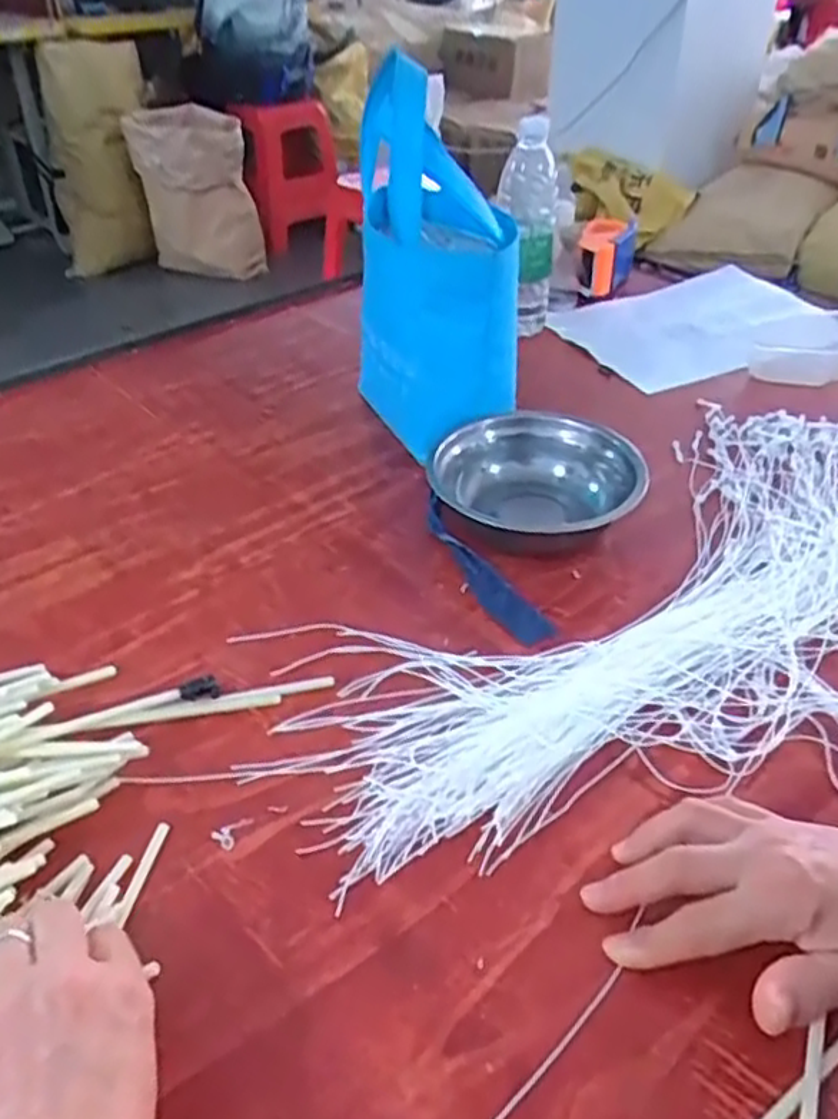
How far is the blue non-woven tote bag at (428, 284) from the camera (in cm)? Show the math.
Edge pixels: (420, 66), (420, 466)
Physical size ≈ 32.8 cm
Size in the image = 466 − 66 = 400 px
Focal length ≈ 840 px
Depth = focal length × physical size ÷ size in the image = 840 × 32.8 ÷ 400 = 68.9 cm
